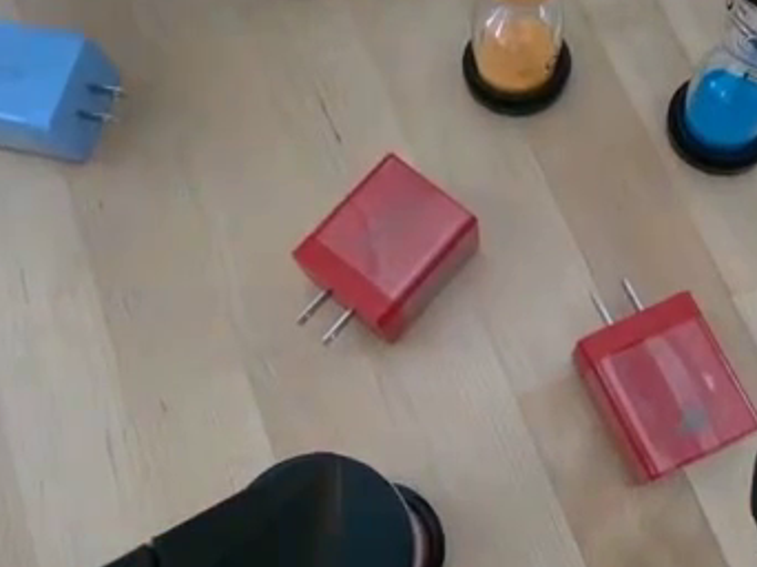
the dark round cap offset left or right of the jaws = 0.04 m left
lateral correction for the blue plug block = 0.20 m left
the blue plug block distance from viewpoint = 0.29 m
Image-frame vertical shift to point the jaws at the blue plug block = Up
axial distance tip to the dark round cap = 0.05 m
